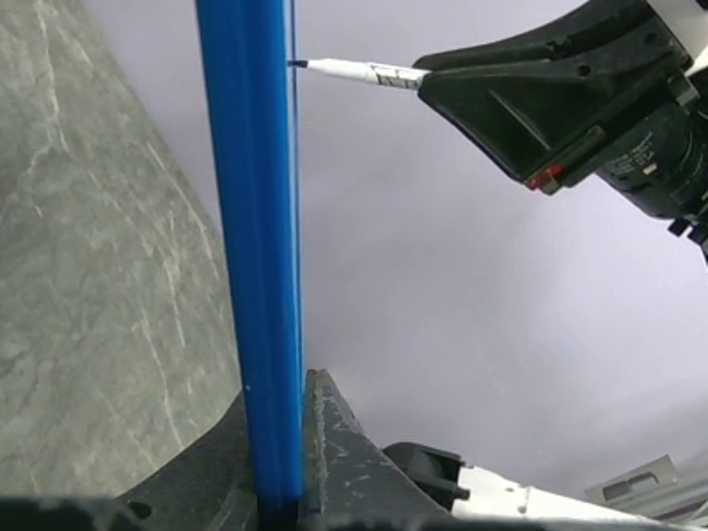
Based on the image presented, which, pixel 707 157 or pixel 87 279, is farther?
pixel 87 279

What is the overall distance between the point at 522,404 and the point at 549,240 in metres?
0.191

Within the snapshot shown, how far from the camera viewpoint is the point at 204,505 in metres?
0.077

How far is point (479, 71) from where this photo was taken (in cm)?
34.8

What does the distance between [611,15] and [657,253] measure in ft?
1.402

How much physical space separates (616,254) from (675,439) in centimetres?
23.1

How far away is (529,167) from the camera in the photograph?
1.239 feet

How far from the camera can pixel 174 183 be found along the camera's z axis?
0.688m

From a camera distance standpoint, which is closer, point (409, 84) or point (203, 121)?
point (409, 84)

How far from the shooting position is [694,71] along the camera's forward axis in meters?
0.354

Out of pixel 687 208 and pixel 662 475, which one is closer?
pixel 687 208

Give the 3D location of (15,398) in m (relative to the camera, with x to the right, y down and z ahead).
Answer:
(-0.187, 0.073, 0.371)

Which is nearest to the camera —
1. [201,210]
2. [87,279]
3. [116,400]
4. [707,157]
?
[707,157]

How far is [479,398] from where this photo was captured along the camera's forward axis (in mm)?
794

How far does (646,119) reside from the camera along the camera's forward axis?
1.174ft

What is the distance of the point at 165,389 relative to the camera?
19.89 inches

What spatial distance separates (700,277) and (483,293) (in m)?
0.222

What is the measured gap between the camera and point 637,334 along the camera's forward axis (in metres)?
0.755

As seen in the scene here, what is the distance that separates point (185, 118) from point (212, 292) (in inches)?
7.91

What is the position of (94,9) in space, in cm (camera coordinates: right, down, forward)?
(-26.6, -26.2, 71.3)

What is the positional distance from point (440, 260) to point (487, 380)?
15.1cm

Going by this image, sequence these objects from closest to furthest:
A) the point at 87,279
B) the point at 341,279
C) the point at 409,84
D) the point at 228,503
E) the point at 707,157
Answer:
the point at 228,503
the point at 409,84
the point at 707,157
the point at 87,279
the point at 341,279

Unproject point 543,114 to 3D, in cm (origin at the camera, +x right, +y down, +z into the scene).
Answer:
(9.6, -7.6, 36.1)
